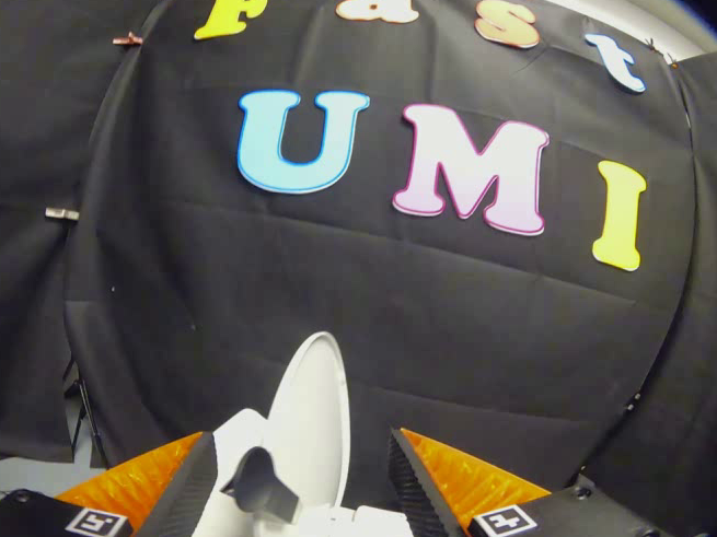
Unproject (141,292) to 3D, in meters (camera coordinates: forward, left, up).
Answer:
(0.938, 0.649, -0.074)

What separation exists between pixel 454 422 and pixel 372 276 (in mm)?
458

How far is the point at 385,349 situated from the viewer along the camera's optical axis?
808 millimetres

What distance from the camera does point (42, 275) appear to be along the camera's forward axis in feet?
2.683

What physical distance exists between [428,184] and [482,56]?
49.2cm

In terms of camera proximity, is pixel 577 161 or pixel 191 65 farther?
pixel 191 65

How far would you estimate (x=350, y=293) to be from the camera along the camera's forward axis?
2.696 ft

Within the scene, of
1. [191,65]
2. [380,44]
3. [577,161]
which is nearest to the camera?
[577,161]

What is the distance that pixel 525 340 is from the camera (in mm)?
758

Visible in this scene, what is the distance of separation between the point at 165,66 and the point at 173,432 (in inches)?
57.41

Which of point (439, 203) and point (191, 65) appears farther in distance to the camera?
point (191, 65)

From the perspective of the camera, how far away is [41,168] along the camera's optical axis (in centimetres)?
74.6

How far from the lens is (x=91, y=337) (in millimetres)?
951

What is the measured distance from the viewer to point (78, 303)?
92.4 centimetres

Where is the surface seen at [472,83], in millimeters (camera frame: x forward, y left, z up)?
(782, -310, 550)

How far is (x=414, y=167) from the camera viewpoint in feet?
2.621

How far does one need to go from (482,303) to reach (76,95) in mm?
1426

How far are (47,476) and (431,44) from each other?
219.6 cm

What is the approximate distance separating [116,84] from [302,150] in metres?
0.831

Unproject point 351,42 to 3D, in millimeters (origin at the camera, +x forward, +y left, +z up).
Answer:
(831, -11, 746)

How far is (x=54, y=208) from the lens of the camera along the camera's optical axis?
2.715ft

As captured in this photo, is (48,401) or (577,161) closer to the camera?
(577,161)

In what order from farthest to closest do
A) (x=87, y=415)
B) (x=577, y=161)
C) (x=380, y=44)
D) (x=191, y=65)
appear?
(x=87, y=415) > (x=191, y=65) > (x=380, y=44) > (x=577, y=161)
